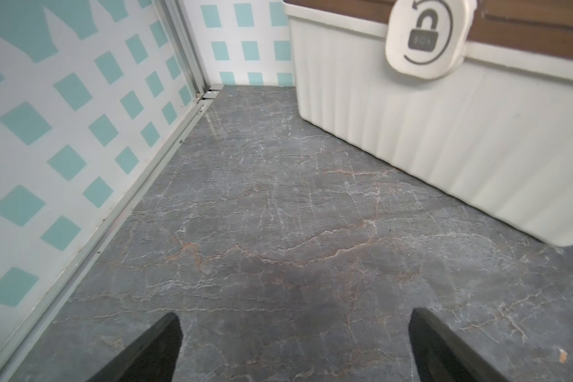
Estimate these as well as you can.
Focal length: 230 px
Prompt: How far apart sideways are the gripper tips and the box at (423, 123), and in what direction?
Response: 11.2 cm to the right

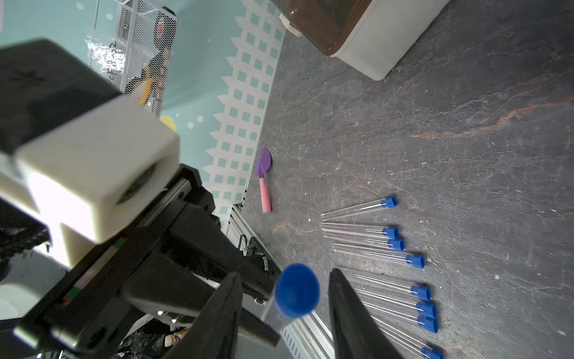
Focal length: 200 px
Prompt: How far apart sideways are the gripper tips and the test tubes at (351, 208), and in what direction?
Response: 12.9 cm to the right

